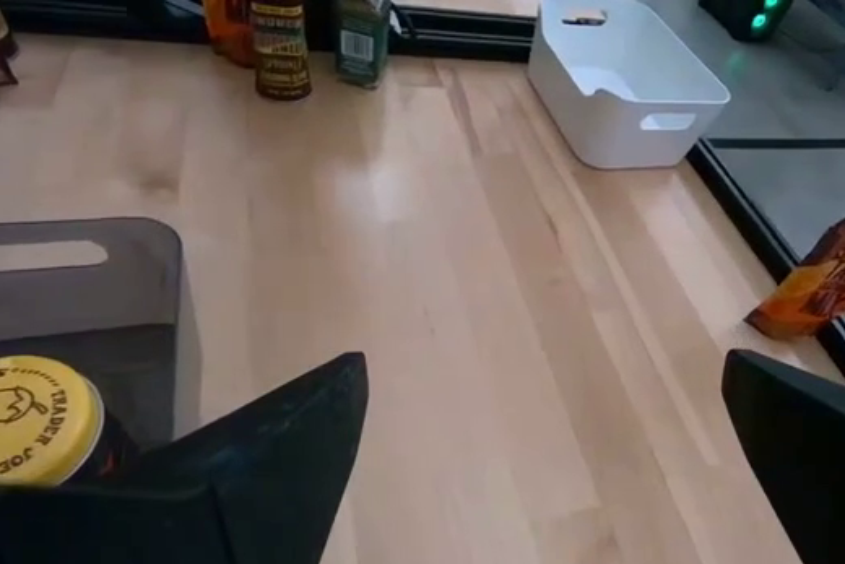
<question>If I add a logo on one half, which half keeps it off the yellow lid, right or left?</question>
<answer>Right.</answer>
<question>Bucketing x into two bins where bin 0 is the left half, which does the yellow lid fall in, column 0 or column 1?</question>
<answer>Column 0.</answer>
